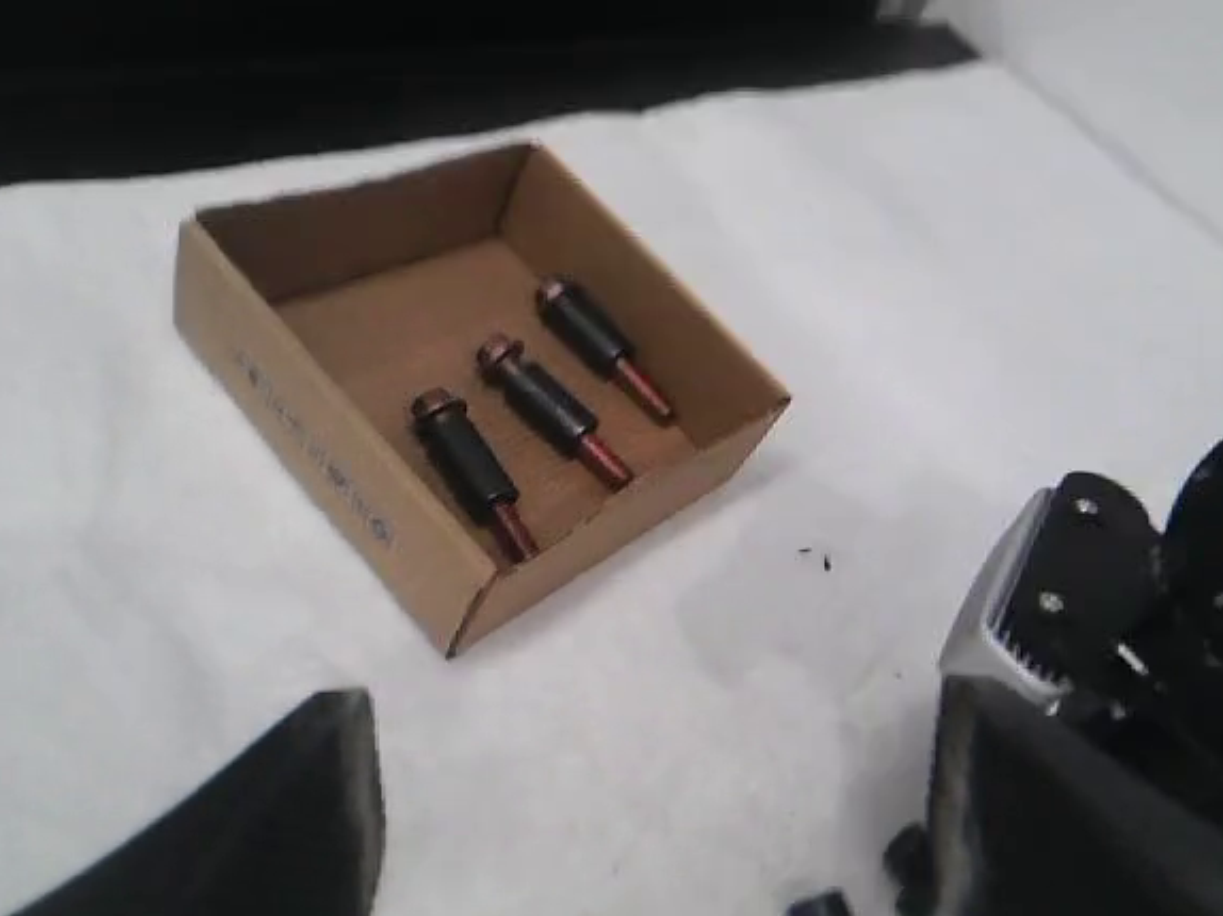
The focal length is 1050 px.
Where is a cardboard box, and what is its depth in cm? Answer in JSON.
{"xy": [335, 303], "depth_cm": 38.1}
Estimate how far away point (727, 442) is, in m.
0.352
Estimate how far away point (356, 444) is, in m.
0.297
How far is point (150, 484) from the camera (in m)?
0.315
